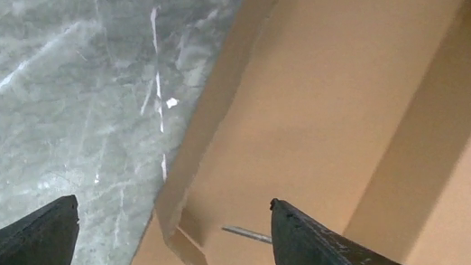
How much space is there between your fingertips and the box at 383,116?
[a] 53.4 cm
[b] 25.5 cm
b

